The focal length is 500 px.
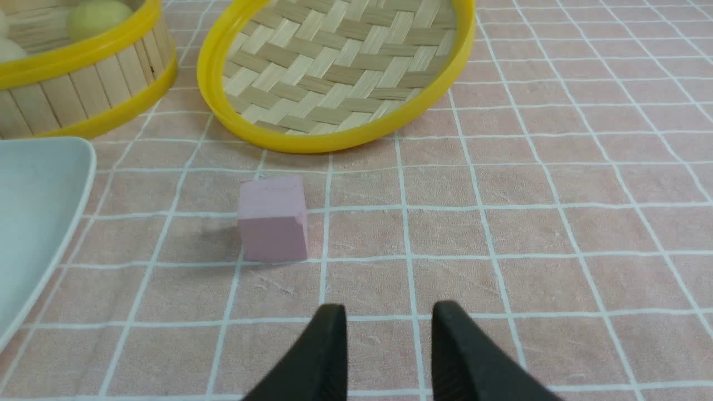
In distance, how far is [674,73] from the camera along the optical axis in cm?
43.7

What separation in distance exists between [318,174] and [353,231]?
61 mm

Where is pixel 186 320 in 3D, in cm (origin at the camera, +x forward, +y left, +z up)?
(25.9, 9.2, -5.7)

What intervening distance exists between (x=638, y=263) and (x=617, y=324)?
4.7cm

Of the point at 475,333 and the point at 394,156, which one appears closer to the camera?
the point at 475,333

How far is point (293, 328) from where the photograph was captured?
0.833 ft

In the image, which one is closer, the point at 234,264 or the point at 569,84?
the point at 234,264

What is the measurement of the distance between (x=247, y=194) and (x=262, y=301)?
0.192ft

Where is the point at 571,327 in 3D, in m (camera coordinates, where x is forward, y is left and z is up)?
(0.250, -0.101, -0.058)

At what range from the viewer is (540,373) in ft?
0.76

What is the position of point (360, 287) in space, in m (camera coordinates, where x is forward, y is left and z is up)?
(0.272, 0.004, -0.042)

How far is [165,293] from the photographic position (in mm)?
272

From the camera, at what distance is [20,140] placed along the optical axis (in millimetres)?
342

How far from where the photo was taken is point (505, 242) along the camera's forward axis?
0.29 m

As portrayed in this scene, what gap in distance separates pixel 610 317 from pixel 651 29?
0.38 metres

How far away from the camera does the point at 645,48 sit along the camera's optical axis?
1.549 ft

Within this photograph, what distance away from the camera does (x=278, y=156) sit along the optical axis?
1.191 ft

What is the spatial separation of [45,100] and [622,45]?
1.598ft

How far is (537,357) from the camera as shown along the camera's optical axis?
0.782 ft

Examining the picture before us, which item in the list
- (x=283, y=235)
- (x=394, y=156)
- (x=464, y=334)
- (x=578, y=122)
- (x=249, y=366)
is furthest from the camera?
(x=578, y=122)

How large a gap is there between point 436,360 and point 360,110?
0.29 m

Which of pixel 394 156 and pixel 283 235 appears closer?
pixel 283 235

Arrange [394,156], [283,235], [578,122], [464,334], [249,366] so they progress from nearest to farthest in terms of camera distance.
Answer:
1. [464,334]
2. [249,366]
3. [283,235]
4. [394,156]
5. [578,122]
